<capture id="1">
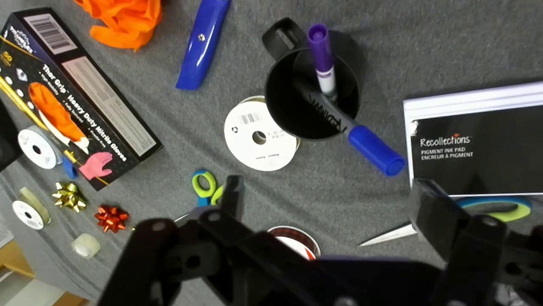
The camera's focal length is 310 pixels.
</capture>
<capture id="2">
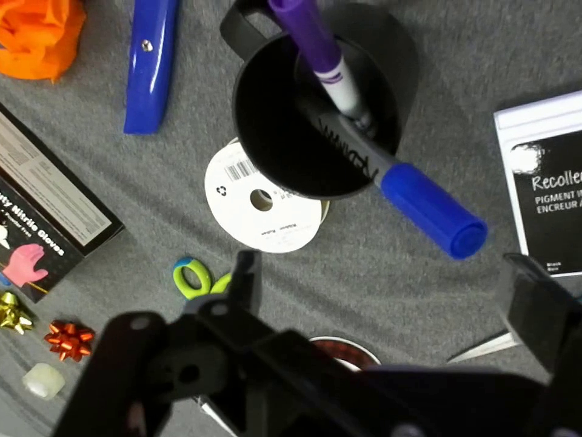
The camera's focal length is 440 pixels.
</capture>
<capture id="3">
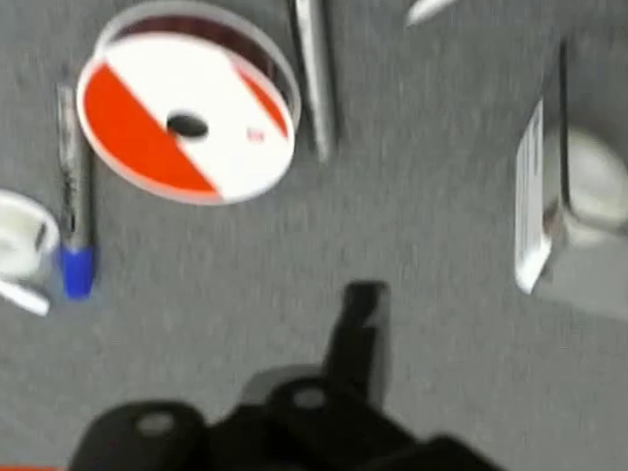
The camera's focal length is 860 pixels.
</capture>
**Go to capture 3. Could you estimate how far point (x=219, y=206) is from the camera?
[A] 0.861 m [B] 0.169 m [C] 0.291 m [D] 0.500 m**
[D] 0.500 m

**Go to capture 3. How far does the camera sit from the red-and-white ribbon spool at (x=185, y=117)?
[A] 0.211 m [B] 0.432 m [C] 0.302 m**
[B] 0.432 m

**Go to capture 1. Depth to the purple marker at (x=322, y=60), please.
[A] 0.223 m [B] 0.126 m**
[A] 0.223 m

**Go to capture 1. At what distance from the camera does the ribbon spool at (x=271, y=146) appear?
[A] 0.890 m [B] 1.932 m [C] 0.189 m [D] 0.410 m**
[D] 0.410 m

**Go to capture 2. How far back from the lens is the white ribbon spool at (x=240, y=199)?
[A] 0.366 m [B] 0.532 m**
[A] 0.366 m

